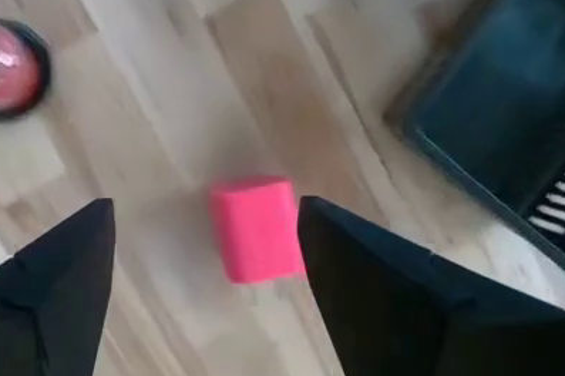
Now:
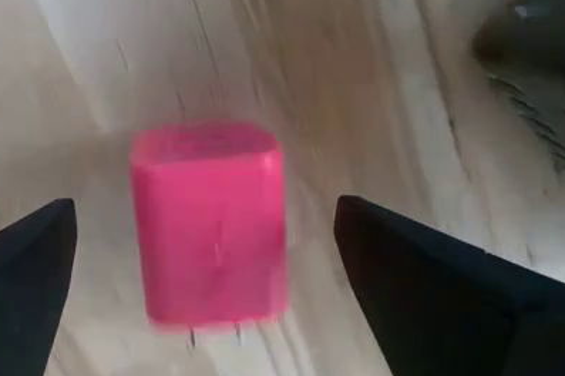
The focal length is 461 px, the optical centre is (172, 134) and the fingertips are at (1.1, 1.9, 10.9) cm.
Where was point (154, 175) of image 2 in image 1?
[230, 197]
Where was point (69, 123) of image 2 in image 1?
[169, 184]
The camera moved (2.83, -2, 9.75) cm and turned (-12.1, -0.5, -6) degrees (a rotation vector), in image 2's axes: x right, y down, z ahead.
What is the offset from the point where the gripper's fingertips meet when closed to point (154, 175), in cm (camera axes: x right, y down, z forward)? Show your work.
In image 1: (230, 197)
Lens distortion: small
Without the rotation = (230, 197) rotated by (12.1, 0.5, 6) degrees = (232, 105)
Parallax in x = 232 - 154 = 78 px
Pixels from centre = 232 - 172 = 60 px
Depth = (focal length * move right - pixels from centre * move ahead) / parallax = (461 * 2.83 - 60 * 9.75) / 78 = (1304.63 - 585) / 78 = 719.63 / 78 = 9.2 cm
Right of the camera = (x - centre x) * depth / focal length = (154 - 172) * 9.2 / 461 = -0.4 cm
Down from the camera = (y - centre y) * depth / focal length = (175 - 134) * 9.2 / 461 = 0.8 cm
From the fingertips = (right, down, depth) - fingertips = (-0.4, 0.8, 9.2) - (1.1, 1.9, 10.9) = (-1.5, -1.1, -1.7) cm
Would closing now pinch that exact spot? maybe
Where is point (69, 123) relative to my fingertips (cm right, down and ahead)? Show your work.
In image 1: (169, 184)
Lens distortion: small
Without the rotation = (169, 184) rotated by (12.1, 0.5, 6) degrees = (173, 86)
Parallax in x = 173 - 69 = 104 px
Pixels from centre = 173 - 172 = 1 px
Depth = (focal length * move right - pixels from centre * move ahead) / parallax = (461 * 2.83 - 1 * 9.75) / 104 = (1304.63 - 9.75) / 104 = 1294.88 / 104 = 12.5 cm
Right of the camera = (x - centre x) * depth / focal length = (69 - 172) * 12.5 / 461 = -2.8 cm
Down from the camera = (y - centre y) * depth / focal length = (123 - 134) * 12.5 / 461 = -0.3 cm
From the fingertips = (right, down, depth) - fingertips = (-2.8, -0.3, 12.5) - (1.1, 1.9, 10.9) = (-3.9, -2.2, 1.6) cm
Would closing now pinch that exact spot? no
